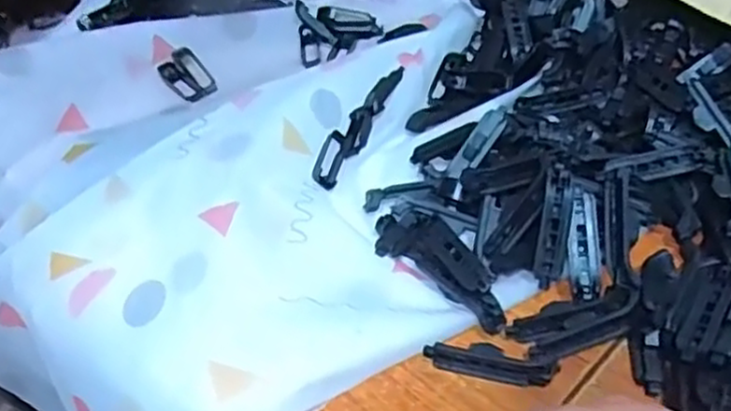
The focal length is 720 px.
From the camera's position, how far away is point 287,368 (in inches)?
16.20

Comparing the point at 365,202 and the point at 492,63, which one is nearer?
the point at 365,202

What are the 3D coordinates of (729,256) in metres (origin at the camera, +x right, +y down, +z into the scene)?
(0.222, 0.031, 0.437)

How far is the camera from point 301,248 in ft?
1.53

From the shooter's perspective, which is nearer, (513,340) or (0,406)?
(513,340)

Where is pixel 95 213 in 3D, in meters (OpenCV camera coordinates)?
(-0.190, 0.006, 0.505)

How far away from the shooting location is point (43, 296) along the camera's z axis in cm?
48.4

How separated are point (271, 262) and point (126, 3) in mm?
390

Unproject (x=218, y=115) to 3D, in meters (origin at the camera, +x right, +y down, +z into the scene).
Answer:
(-0.110, -0.067, 0.536)

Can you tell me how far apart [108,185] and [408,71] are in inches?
9.93

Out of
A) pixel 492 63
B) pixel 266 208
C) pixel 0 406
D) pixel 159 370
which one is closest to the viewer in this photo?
pixel 159 370

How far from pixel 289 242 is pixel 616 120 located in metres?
0.26

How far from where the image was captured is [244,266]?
44.8cm

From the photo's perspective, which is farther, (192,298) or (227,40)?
(227,40)

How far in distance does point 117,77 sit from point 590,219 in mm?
415

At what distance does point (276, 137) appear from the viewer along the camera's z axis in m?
0.52

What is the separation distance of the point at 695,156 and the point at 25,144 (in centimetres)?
50.5

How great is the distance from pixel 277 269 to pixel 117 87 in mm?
276

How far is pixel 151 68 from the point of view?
0.64m

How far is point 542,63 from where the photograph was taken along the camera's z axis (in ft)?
1.90

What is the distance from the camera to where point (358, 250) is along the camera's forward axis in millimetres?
472

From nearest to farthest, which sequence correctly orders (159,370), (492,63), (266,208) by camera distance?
1. (159,370)
2. (266,208)
3. (492,63)

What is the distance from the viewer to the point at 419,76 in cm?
59.3
